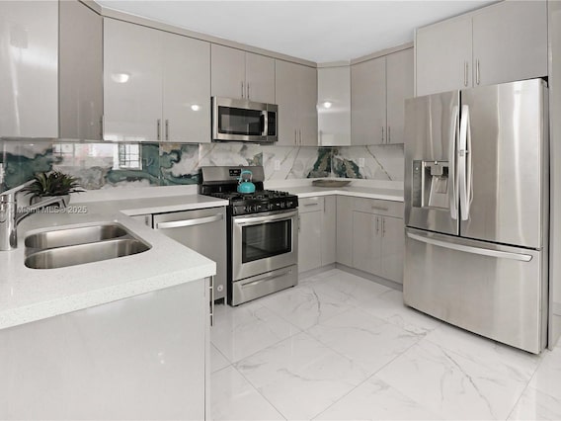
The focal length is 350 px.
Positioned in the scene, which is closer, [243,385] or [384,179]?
[243,385]

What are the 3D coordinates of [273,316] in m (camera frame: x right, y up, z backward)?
(-0.06, -0.86, -2.81)

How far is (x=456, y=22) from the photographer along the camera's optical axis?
270 cm

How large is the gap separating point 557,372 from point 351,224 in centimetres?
201

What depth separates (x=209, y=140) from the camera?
10.3 feet

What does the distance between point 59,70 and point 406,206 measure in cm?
257

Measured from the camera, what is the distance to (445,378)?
2.01m

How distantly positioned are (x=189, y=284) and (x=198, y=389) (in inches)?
13.8

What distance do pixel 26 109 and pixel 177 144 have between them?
1.42 meters

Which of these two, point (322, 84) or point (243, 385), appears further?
point (322, 84)

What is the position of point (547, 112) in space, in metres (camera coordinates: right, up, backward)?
(1.64, 0.60, -2.16)

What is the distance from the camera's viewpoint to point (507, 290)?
2.29 meters

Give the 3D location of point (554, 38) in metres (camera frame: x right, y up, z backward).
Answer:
(1.80, 1.13, -2.31)

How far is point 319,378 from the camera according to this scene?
2009 millimetres

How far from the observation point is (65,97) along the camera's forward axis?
2114 millimetres

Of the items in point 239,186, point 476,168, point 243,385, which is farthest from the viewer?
point 239,186

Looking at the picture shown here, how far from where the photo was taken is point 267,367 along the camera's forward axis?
212 cm

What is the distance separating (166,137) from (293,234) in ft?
4.79

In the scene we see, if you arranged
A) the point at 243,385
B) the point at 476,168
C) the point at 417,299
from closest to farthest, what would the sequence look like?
the point at 243,385 → the point at 476,168 → the point at 417,299

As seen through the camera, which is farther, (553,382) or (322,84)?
(322,84)

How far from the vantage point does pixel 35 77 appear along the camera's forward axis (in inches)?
76.9

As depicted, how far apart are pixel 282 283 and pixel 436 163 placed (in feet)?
5.61

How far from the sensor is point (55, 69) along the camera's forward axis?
79.9 inches
